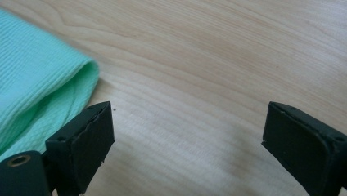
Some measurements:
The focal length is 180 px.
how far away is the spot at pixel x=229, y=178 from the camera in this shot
Around 10.3 centimeters.

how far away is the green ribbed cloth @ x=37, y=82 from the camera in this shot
Around 11.2 centimeters.

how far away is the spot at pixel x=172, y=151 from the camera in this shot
Around 10.9 centimeters.

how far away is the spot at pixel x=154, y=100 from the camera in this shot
Around 12.4 centimeters.

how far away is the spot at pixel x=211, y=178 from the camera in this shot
Around 10.2 centimeters.

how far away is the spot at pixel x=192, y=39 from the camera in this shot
Around 14.9 centimeters.

